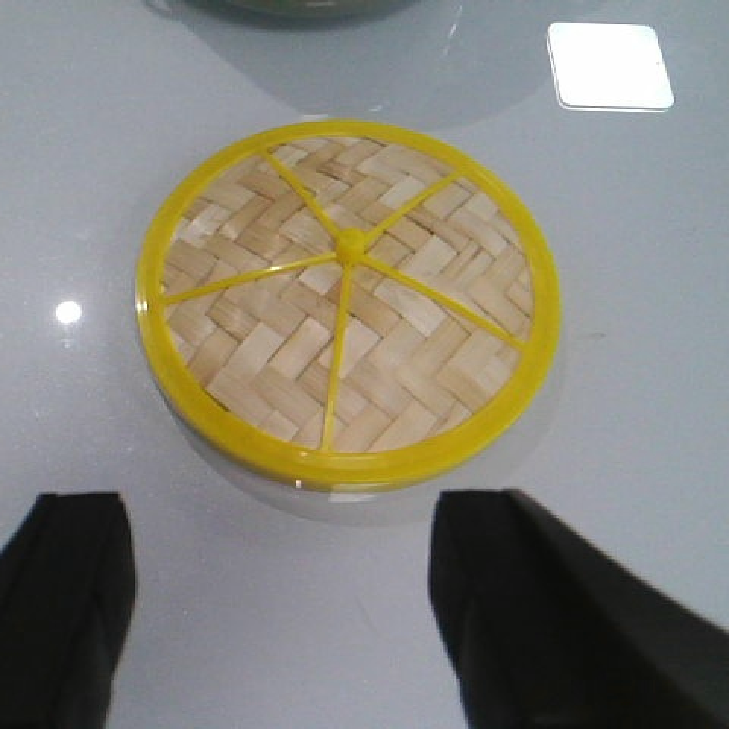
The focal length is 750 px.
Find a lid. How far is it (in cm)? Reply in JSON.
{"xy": [350, 310], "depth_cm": 36.0}
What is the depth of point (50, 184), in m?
0.440
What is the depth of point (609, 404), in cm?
38.1
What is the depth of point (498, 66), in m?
0.491
